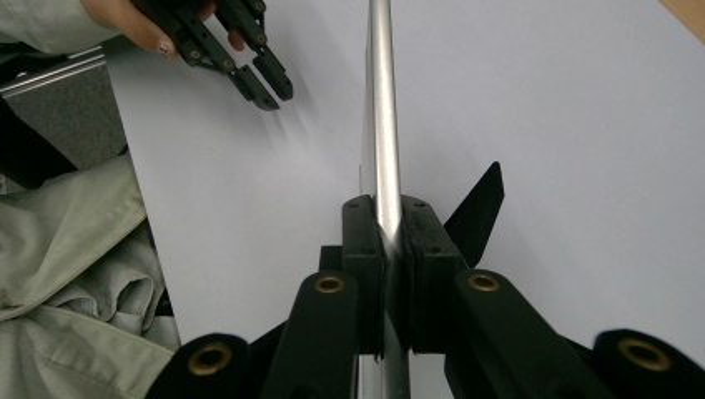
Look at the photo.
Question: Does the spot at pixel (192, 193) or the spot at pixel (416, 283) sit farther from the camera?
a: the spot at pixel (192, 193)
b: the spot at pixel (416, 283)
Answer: a

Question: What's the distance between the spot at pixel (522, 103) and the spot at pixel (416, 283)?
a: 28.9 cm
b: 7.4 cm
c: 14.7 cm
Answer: a

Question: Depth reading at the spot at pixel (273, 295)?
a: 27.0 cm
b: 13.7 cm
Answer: a

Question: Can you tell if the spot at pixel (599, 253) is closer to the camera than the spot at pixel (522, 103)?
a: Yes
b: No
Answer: a

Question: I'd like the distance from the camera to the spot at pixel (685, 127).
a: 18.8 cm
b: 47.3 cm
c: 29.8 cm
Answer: c

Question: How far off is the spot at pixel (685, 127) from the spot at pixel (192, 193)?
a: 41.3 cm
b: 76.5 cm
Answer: a

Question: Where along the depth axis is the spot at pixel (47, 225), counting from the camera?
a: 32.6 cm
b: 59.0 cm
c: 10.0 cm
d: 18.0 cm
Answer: a

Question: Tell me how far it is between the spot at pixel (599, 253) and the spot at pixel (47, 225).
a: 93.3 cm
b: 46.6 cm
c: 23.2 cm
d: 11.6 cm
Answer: b

